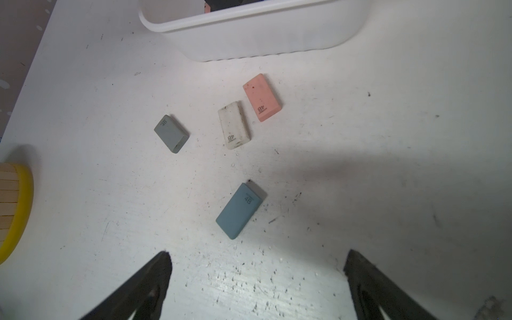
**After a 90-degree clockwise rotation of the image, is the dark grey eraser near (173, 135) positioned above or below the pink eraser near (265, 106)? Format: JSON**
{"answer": "above"}

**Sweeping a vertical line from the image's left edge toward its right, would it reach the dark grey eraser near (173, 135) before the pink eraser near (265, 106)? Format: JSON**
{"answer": "yes"}

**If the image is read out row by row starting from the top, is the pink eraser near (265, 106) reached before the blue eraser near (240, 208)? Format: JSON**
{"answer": "yes"}

